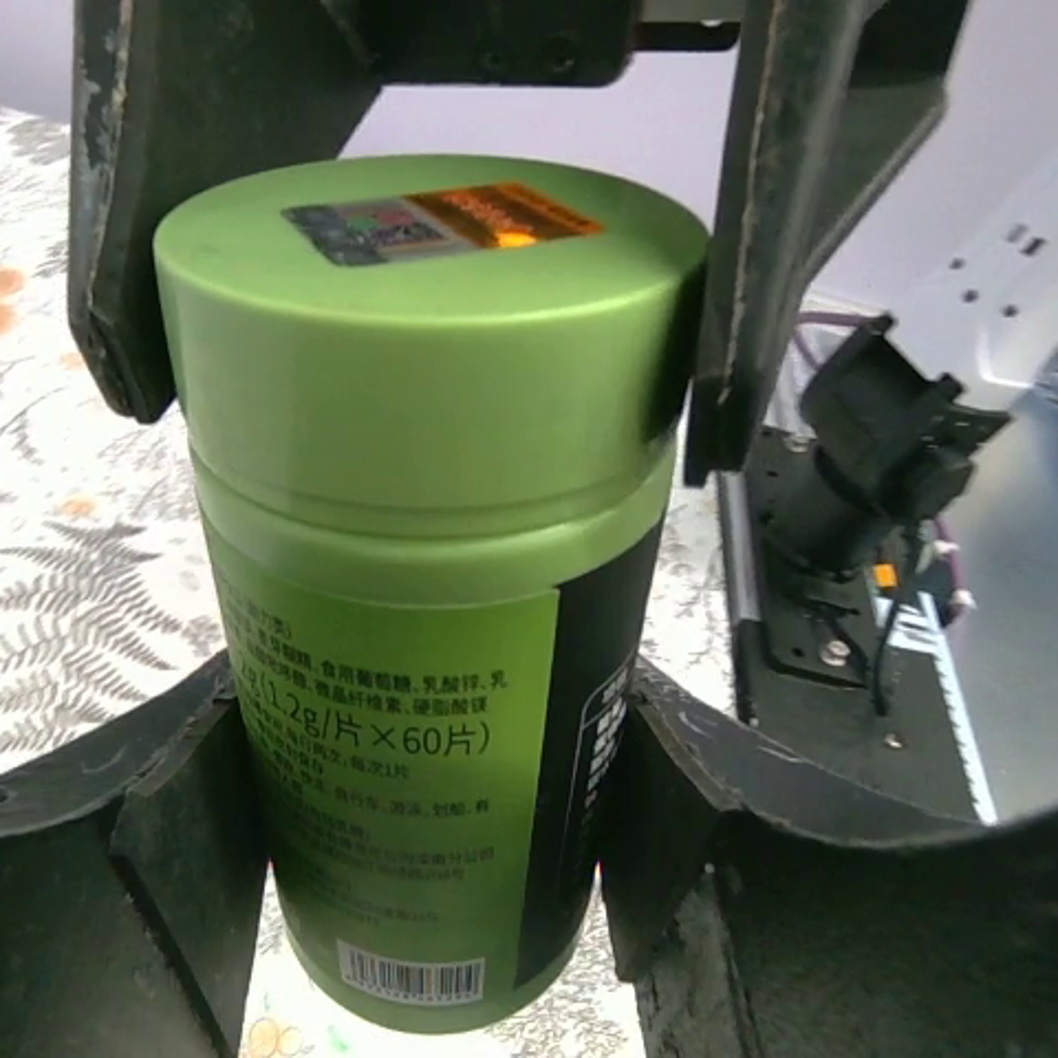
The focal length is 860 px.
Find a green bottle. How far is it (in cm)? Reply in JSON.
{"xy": [424, 353], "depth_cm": 6.0}
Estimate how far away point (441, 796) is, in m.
0.088
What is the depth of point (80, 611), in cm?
40.7
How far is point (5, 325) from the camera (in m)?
0.519
